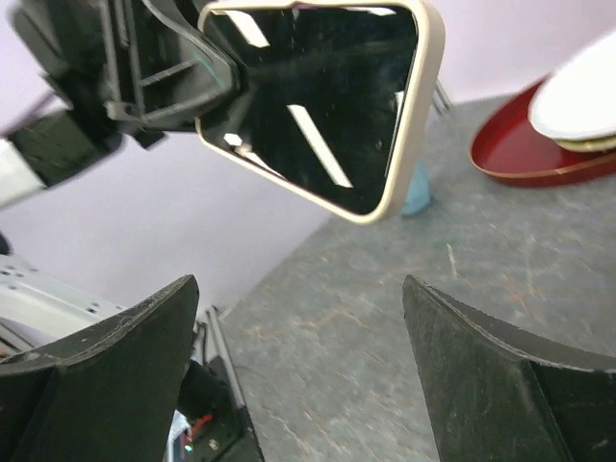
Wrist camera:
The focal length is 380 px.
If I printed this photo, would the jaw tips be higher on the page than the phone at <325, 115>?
No.
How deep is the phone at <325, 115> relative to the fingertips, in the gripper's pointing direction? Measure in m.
Along where the gripper points, the separation between its tips and the phone at <325, 115> is 0.049m.
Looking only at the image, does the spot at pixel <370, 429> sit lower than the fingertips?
Yes.
